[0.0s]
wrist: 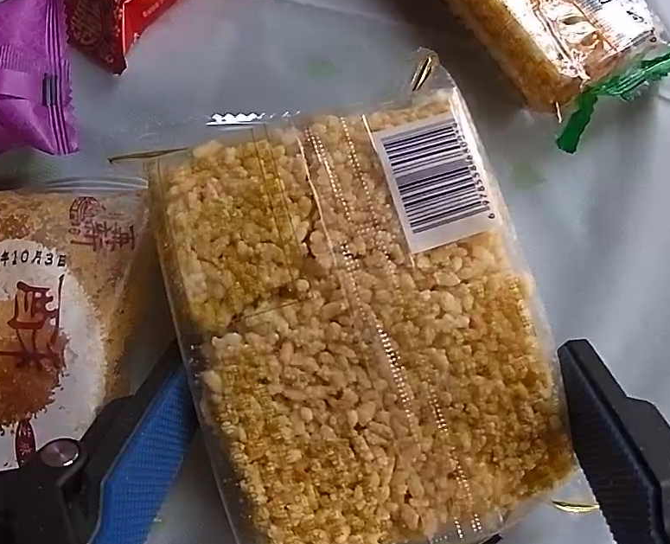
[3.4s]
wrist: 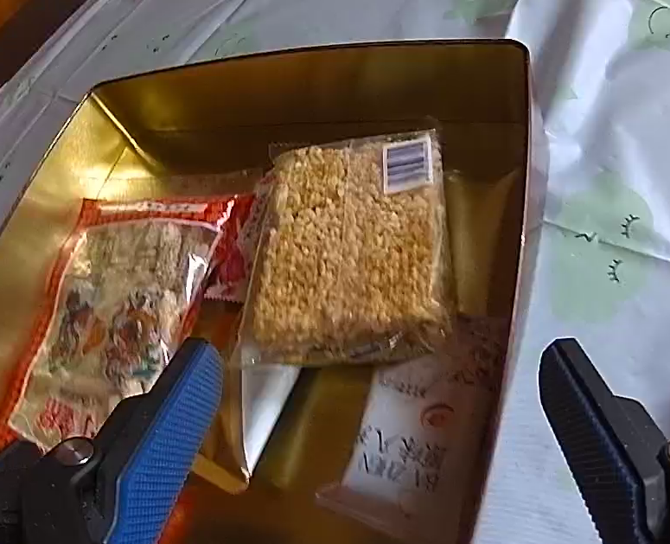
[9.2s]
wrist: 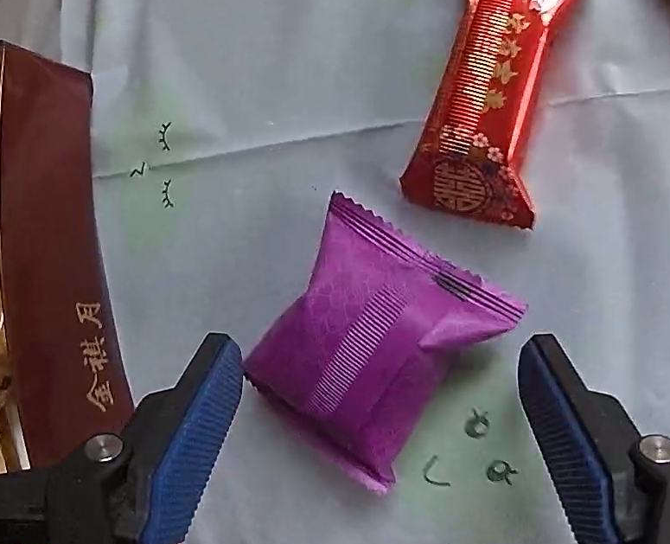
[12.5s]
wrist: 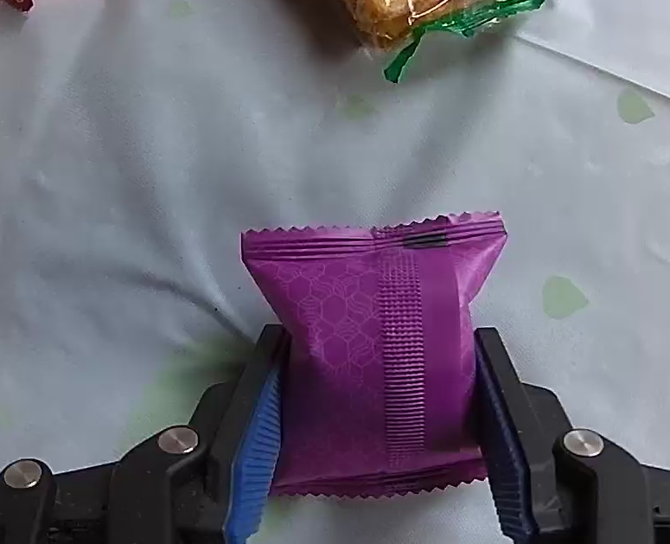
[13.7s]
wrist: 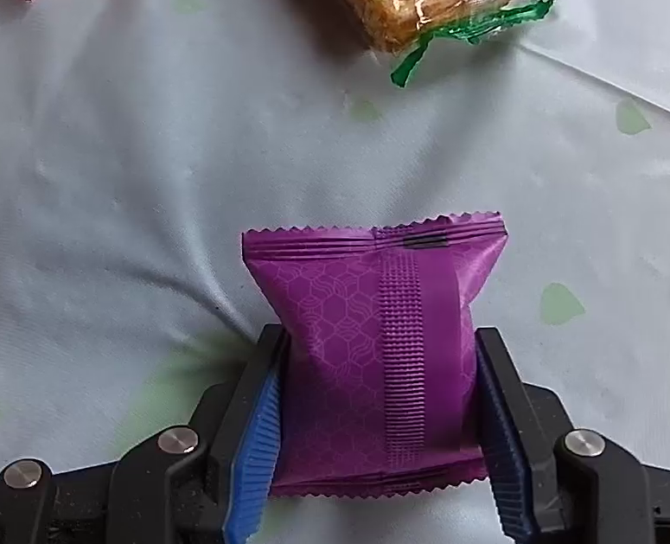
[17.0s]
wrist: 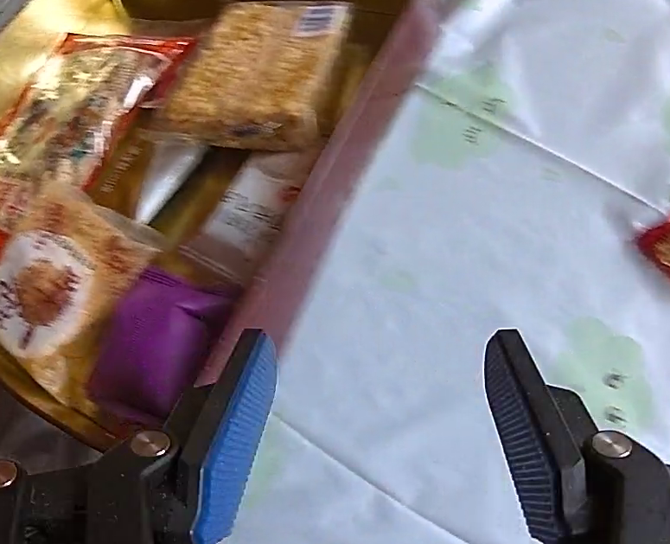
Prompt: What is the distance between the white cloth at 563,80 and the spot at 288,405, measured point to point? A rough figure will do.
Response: 21 cm

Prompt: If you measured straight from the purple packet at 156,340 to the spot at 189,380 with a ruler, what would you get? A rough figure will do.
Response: 2 cm

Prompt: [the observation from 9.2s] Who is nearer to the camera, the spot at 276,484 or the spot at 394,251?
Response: the spot at 394,251

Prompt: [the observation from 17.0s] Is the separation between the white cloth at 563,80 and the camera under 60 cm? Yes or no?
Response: yes

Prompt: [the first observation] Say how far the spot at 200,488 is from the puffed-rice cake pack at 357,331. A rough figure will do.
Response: 6 cm

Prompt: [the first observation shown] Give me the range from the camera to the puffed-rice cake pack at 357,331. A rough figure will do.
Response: 10 cm

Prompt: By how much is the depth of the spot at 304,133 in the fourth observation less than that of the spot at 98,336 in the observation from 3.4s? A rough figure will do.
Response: 12 cm

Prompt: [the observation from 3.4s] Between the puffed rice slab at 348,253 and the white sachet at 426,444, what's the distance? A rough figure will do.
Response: 7 cm

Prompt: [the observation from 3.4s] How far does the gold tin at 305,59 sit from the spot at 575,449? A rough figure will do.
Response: 22 cm

